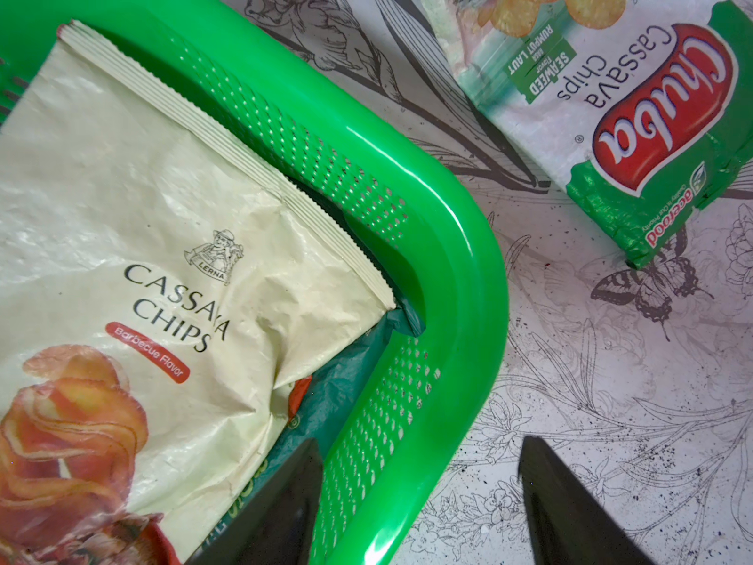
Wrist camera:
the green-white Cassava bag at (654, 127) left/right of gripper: Right
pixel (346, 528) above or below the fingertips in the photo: Below
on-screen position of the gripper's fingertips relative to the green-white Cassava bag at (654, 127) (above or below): Below
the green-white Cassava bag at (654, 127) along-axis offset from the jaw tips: 17.0 centimetres
